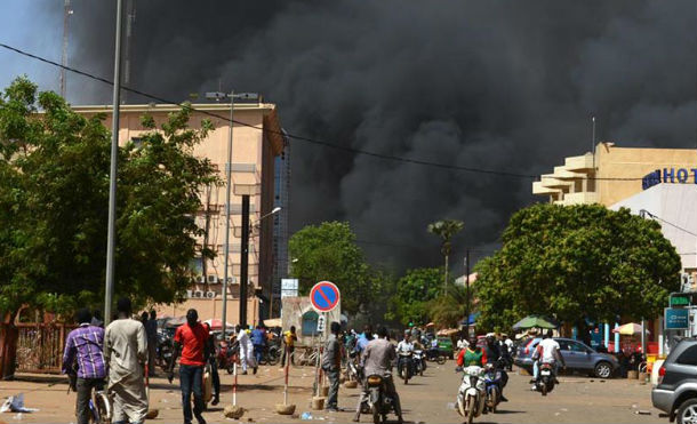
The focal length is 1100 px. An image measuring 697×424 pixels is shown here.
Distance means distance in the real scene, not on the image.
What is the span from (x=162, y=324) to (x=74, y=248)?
1436 inches

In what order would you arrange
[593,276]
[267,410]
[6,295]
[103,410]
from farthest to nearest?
[593,276]
[6,295]
[267,410]
[103,410]

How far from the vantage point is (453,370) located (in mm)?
55031

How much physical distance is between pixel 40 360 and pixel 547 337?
14450 mm

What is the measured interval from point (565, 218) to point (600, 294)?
19.3 feet

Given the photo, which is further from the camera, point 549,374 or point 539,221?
point 539,221

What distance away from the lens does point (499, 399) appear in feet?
80.0

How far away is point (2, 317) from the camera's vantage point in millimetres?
30688

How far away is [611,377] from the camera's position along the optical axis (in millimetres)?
48188

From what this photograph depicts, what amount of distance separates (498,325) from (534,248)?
232 inches

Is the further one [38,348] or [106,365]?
[38,348]

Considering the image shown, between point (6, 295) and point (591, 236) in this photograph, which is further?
point (591, 236)

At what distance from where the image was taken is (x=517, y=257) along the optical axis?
59.8 metres

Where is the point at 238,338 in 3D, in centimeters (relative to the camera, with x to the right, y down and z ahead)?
(-383, 441, 3812)

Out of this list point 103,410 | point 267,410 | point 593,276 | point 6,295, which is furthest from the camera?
point 593,276

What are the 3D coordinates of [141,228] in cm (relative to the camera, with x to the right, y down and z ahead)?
(-523, 40, 2769)

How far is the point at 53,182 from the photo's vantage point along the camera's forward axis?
92.7 feet

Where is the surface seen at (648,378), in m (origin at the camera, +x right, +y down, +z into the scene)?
(12.40, 6.90, 45.38)

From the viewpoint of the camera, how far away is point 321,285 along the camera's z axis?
22125mm

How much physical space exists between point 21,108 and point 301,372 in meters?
18.8

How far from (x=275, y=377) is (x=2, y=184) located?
45.2 ft

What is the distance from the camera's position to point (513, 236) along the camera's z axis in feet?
203

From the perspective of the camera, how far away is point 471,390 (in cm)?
1980
